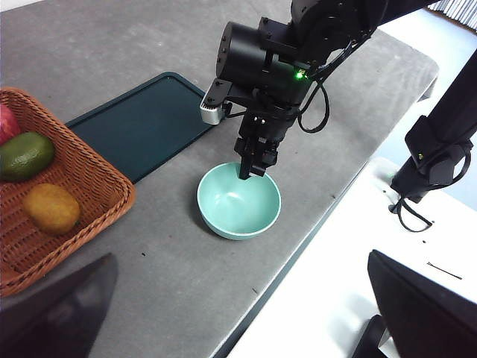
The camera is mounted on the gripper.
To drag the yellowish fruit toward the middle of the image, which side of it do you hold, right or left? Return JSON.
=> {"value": "right"}
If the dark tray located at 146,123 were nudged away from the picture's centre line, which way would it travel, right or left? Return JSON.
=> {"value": "left"}
